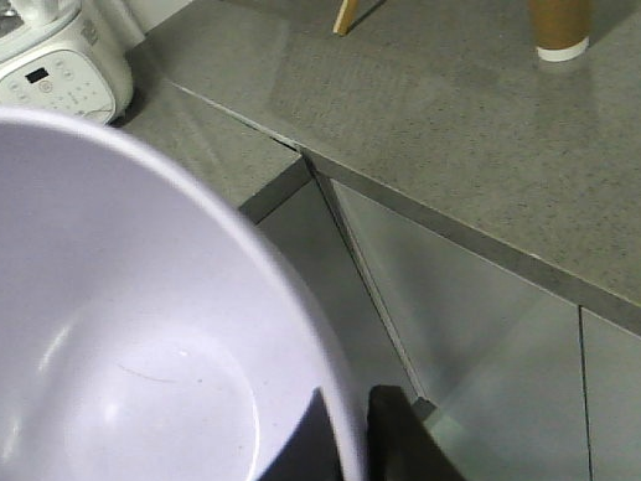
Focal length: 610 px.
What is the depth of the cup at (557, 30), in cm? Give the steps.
True span ≈ 6.2 cm
Endpoints: (533, 30), (589, 30)
Span in the image = 589 − 533 = 56 px
Depth = focal length × true span ÷ span in the image = 610 × 6.2 ÷ 56 = 67.5 cm
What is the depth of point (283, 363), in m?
0.14
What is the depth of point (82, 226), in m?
0.14
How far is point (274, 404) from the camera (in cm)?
14.1
